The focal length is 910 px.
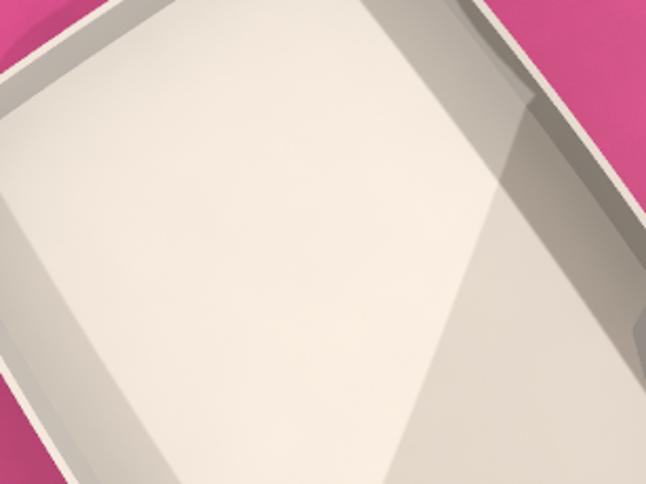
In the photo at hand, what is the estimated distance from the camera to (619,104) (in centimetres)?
24.7

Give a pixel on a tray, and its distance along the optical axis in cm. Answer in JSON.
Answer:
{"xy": [337, 337], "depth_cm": 23.5}

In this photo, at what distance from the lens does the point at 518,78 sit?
23.7 centimetres

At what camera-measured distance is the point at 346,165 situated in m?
0.24

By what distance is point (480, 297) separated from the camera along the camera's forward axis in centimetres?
23.6

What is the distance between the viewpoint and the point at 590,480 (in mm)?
227

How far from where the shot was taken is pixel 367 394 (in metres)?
0.23

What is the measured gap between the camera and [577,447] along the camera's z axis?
229mm

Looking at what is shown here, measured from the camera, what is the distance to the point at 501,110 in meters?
0.24

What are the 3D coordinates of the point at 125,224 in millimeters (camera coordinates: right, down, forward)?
(-53, -5, 241)
